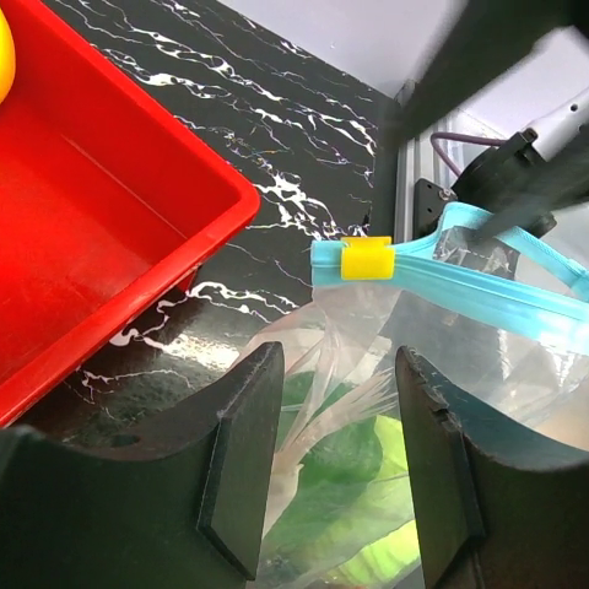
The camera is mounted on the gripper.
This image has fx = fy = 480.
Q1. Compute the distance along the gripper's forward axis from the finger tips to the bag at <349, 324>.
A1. 0.010 meters

